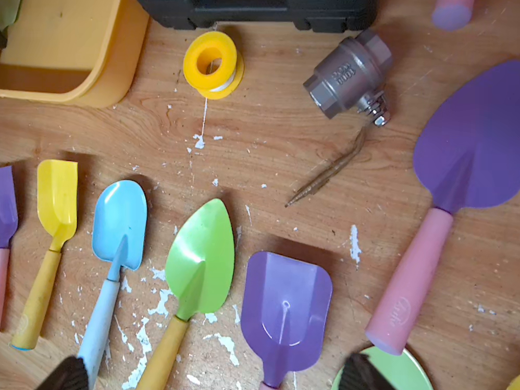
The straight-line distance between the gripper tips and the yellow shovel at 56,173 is 15.3 in.
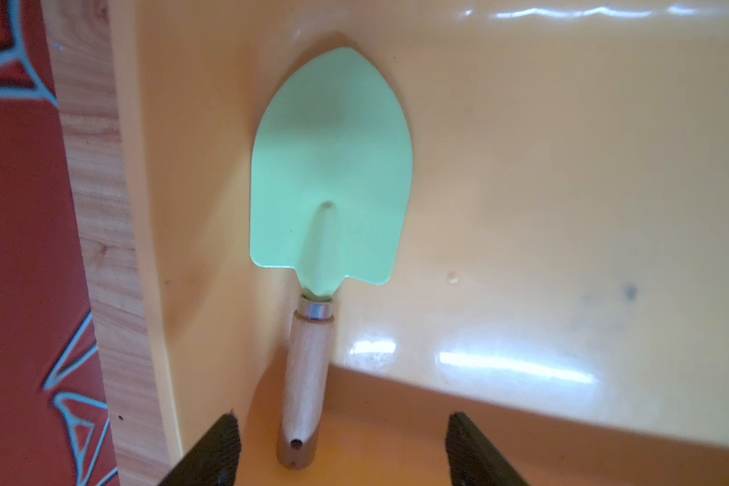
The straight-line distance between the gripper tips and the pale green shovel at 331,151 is 4.0 in.
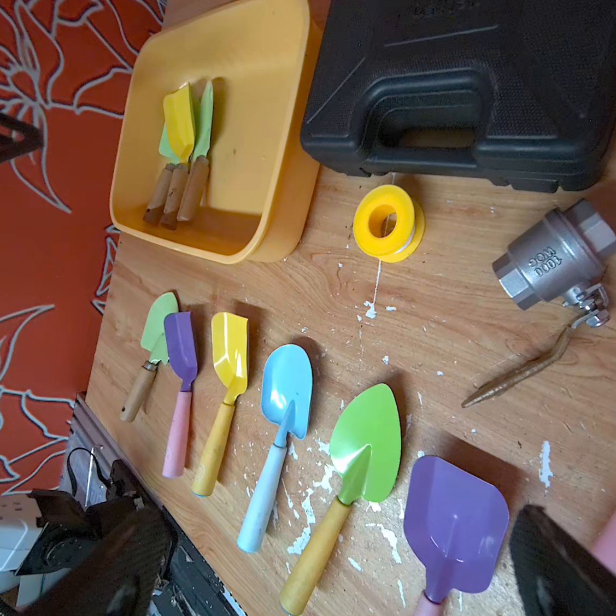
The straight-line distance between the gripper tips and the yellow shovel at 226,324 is 14.7 in.
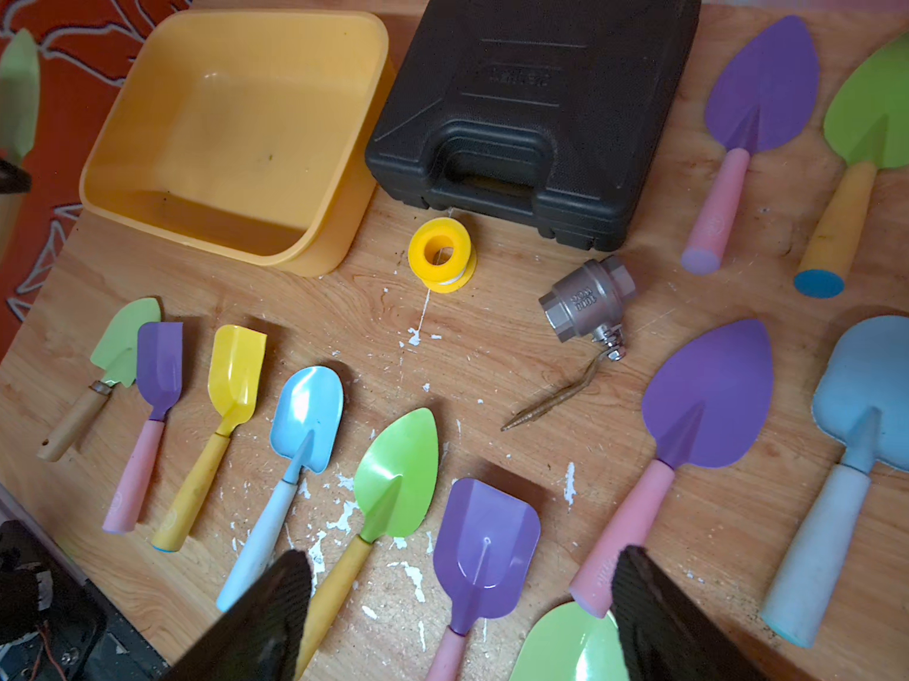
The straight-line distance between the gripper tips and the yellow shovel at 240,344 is 15.0 in.
